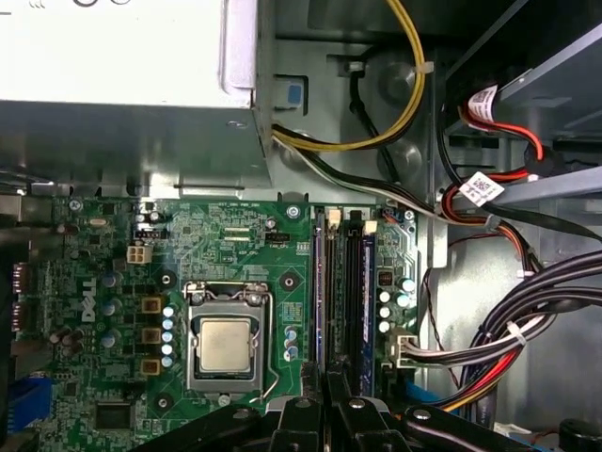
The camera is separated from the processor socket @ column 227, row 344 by 222 millimeters.
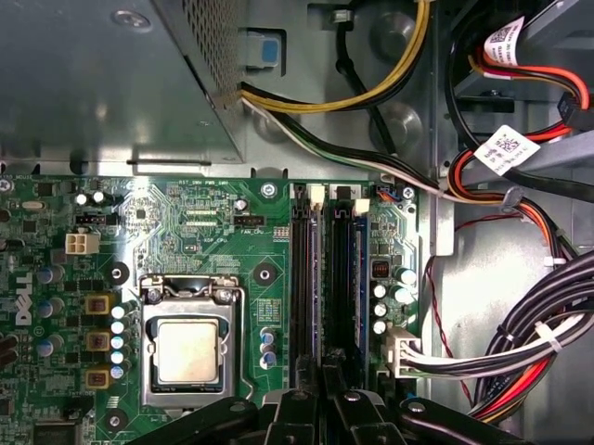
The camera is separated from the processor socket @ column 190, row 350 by 181 millimeters.
